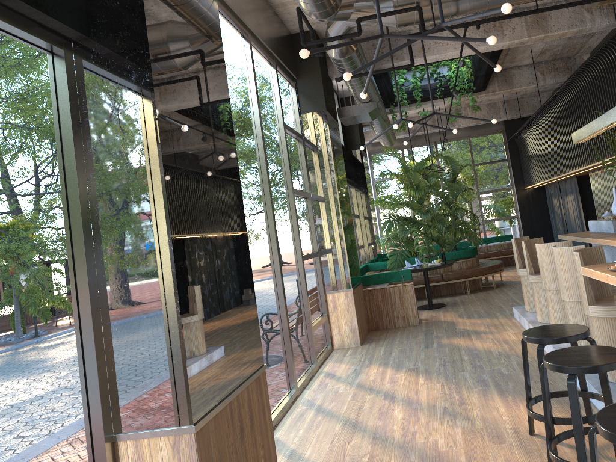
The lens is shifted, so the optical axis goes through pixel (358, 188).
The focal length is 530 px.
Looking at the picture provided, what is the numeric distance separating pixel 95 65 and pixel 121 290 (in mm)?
1067

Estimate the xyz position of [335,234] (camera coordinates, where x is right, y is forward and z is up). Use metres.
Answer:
(-0.32, 7.34, -0.64)

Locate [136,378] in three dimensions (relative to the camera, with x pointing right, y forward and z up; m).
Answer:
(-1.00, 2.40, -0.85)

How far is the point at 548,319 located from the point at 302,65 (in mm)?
4635

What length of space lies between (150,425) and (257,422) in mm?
843

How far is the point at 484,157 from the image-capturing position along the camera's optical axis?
1527 cm

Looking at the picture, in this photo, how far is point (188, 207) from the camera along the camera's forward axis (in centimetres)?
265

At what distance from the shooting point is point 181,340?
239 cm

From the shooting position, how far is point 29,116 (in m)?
2.27

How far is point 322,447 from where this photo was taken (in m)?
3.91

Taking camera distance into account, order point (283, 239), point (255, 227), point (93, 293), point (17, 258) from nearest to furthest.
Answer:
point (17, 258), point (93, 293), point (255, 227), point (283, 239)

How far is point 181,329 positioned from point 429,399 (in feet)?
9.50

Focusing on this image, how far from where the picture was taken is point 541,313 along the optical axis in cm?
626

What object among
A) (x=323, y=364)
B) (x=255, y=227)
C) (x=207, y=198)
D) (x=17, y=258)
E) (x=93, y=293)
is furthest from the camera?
(x=323, y=364)

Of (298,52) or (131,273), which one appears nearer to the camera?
(131,273)

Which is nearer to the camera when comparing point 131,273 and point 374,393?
point 131,273

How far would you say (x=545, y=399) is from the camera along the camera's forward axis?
115 inches

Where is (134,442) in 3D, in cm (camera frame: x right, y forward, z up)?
(-100, 238, -113)

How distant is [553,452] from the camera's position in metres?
2.77

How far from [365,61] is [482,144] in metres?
9.16

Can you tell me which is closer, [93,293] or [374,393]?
[93,293]

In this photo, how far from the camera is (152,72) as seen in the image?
2493 millimetres

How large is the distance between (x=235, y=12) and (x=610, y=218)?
511cm
